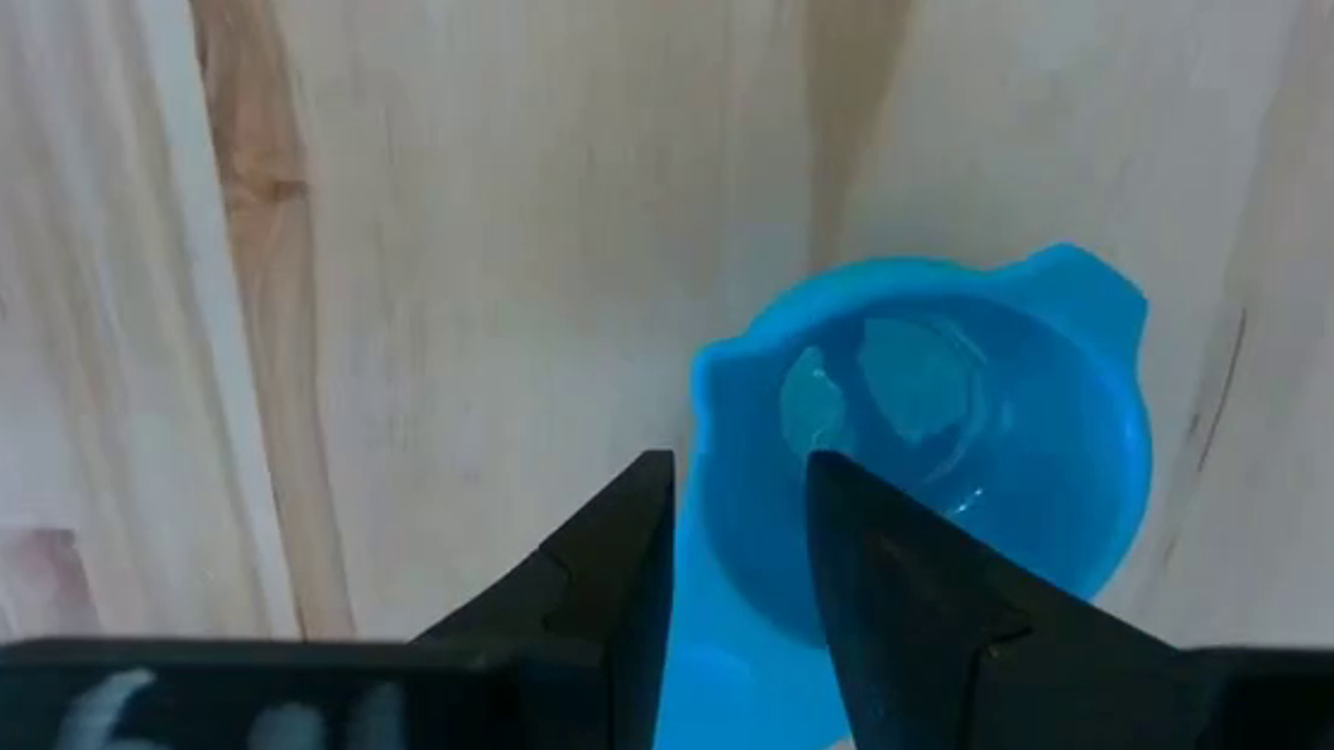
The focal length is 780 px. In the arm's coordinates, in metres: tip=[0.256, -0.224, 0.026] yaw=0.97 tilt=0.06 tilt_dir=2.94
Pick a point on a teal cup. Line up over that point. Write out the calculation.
Teal cup: at (961, 432)
Spot straight below the gripper: (747, 470)
Error right in the picture ≈ 0.040 m
Error up in the picture ≈ -0.004 m
Picture right, in the arm's axes = (cos(yaw), sin(yaw)) = (cos(0.97), sin(0.97)) = (0.565, 0.825)
Picture up, in the arm's axes = (-sin(yaw), cos(yaw)) = (-0.825, 0.565)
Move = error right * picture right + error up * picture up = 0.040 * (0.565, 0.825) + (-0.004) * (-0.825, 0.565) = (0.026, 0.031) m
Goal = tip + move = (0.256, -0.224) + (0.026, 0.031) = (0.282, -0.193) m
Length of the move = sqrt(0.026^2 + 0.031^2) = 0.040 m
Lined up already (within 0.02 m)? 0.040 >= 0.02, so no
